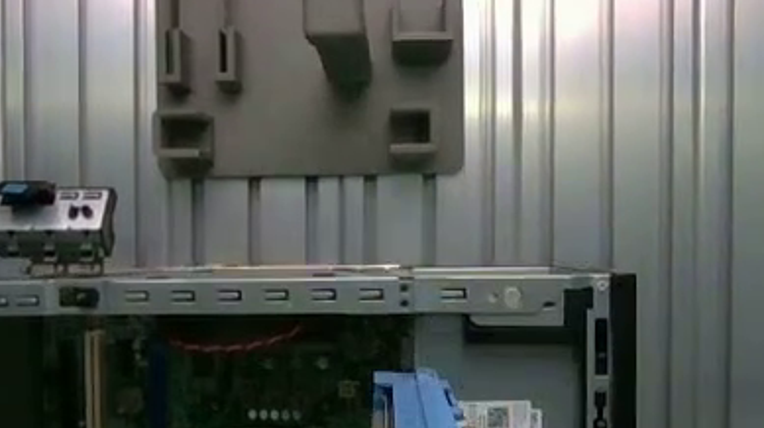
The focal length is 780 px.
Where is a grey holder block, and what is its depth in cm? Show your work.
Location: (336, 93)
Opposite edges: (157, 12), (459, 6)
Span in the image = √((459 − 157)² + (12 − 6)²) = 302 px
Actual span ≈ 20.2 cm
Distance = focal length × actual span / span in the image = 780 × 20.2 / 302 = 52.2 cm
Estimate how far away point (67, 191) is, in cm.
41.4
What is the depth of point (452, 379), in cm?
37.1
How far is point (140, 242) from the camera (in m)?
0.54
